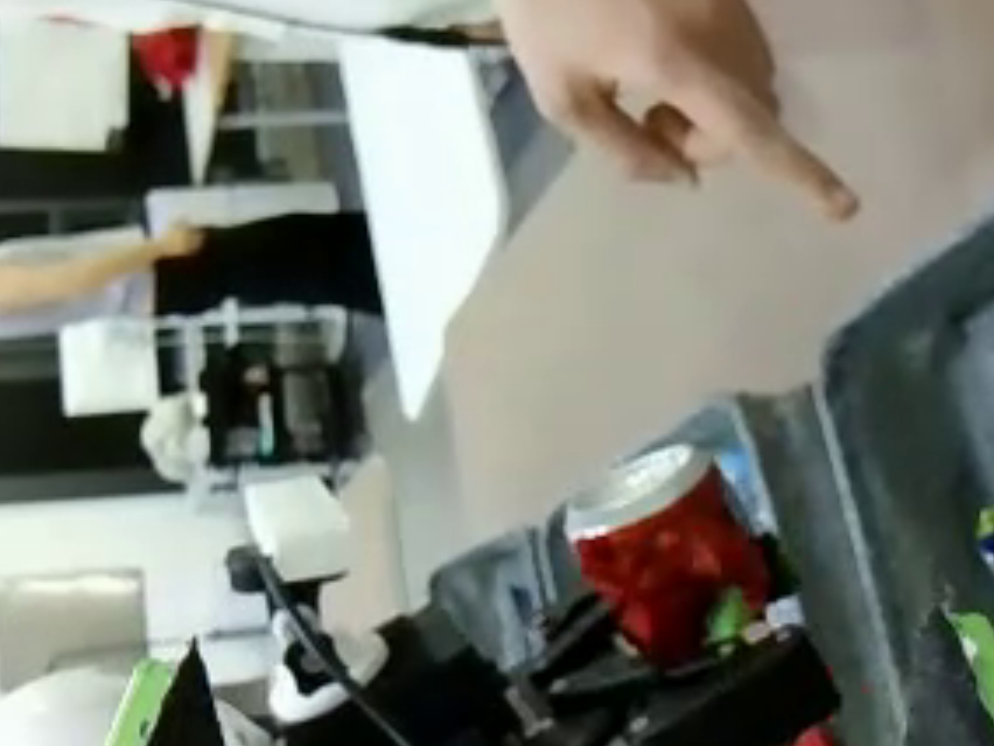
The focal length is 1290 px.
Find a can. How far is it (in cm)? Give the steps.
Location: (663, 544)
Edges: (622, 463), (707, 632)
Apparent span = sqrt((707 - 622)**2 + (632 - 463)**2) = 189 px
Physical span ~ 6.3 cm
Distance = focal length * physical span / apparent span = 1290 * 6.3 / 189 = 43.0 cm
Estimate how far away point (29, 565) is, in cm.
628.6
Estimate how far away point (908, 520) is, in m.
0.535
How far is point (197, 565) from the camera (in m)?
6.516
